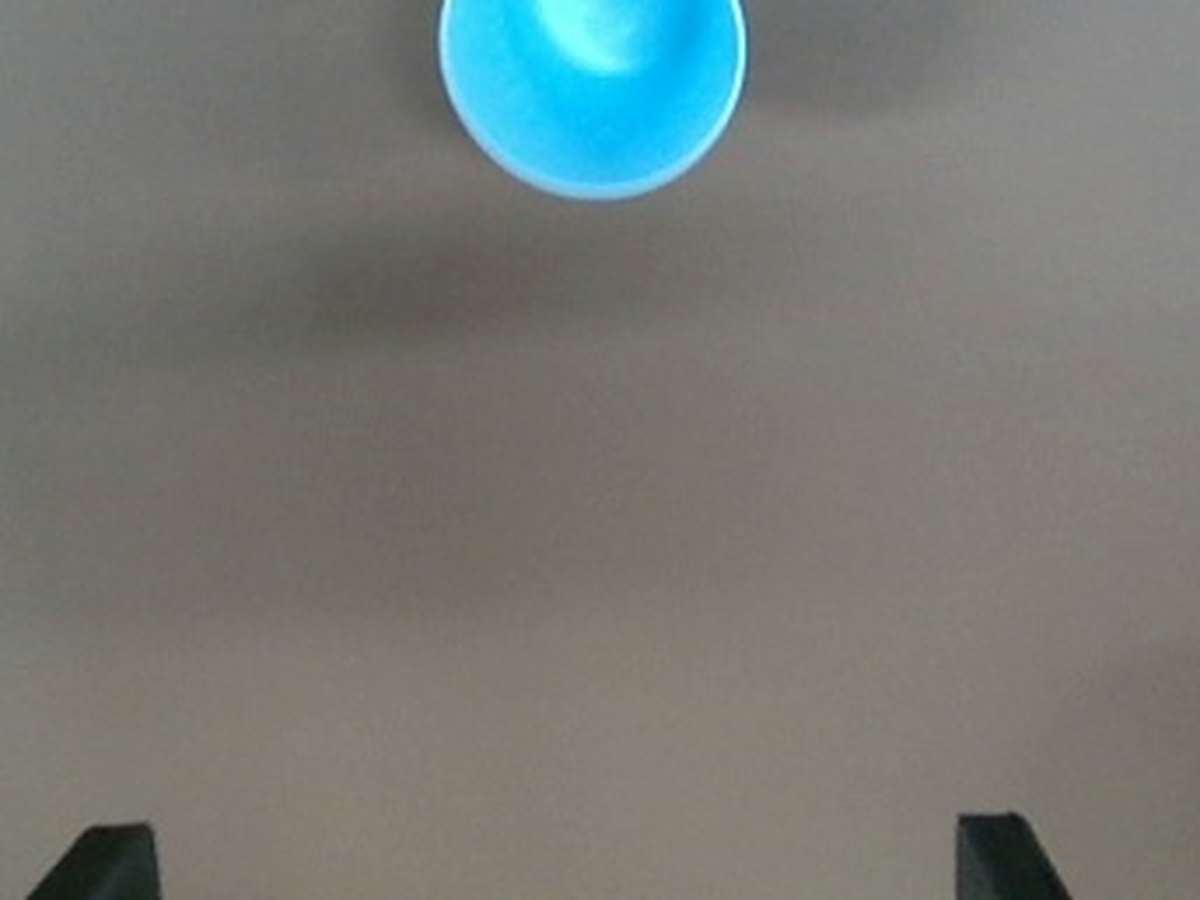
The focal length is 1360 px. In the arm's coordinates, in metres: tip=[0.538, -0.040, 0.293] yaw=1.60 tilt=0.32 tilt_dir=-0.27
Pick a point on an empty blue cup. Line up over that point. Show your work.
Empty blue cup: at (593, 43)
Going straight down, the gripper lands at: (696, 146)
Gap right in the picture ≈ -0.032 m
Gap up in the picture ≈ 0.035 m
Picture right, in the arm's axes = (cos(yaw), sin(yaw)) = (cos(1.60), sin(1.60)) = (-0.029, 1.000)
Picture up, in the arm's axes = (-sin(yaw), cos(yaw)) = (-1.000, -0.029)
Move = gap right × picture right + gap up × picture up = -0.032 × (-0.029, 1.000) + 0.035 × (-1.000, -0.029) = (-0.034, -0.033) m
Target = tip + move = (0.538, -0.040) + (-0.034, -0.033) = (0.504, -0.073) m
Length of the move = √((-0.034)² + (-0.033)²) = 0.047 m
Lined up to begin with (within 0.02 m)? 0.047 ≥ 0.02, so no
